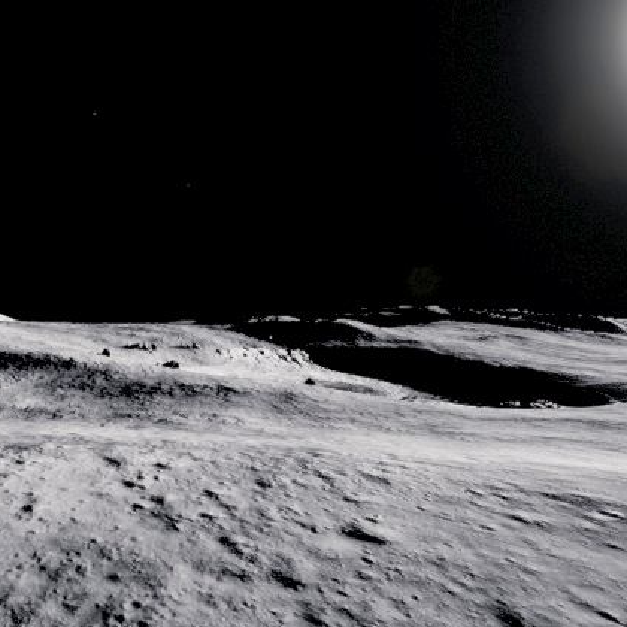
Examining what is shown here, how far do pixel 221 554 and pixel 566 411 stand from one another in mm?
62619

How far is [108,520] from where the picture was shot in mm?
13484

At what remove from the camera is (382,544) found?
40.8 feet

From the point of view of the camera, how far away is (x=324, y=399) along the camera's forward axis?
65.8 m

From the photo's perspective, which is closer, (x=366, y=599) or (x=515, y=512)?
(x=366, y=599)

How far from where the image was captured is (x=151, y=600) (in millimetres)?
9706

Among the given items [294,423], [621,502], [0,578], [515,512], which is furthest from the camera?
[294,423]

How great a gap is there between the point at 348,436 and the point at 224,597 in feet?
105

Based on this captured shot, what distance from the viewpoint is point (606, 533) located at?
1350cm

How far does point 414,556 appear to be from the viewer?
11785mm

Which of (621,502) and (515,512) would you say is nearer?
(515,512)

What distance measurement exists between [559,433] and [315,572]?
4192 cm

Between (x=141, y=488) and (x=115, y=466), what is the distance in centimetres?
329

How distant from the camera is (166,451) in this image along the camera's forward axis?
22444 millimetres

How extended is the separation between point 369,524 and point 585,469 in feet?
53.9

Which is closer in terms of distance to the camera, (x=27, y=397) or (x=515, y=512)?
(x=515, y=512)

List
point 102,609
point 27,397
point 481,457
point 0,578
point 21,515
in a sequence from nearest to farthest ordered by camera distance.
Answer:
1. point 102,609
2. point 0,578
3. point 21,515
4. point 481,457
5. point 27,397

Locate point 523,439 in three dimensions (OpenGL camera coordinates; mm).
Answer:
(18537, -11359, -40187)

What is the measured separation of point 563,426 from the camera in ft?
162

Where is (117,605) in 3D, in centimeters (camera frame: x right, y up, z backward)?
(-396, -599, -955)

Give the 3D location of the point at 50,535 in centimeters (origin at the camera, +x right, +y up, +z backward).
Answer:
(-676, -582, -1239)

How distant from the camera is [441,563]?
37.5 ft

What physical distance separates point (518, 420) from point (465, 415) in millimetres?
6083
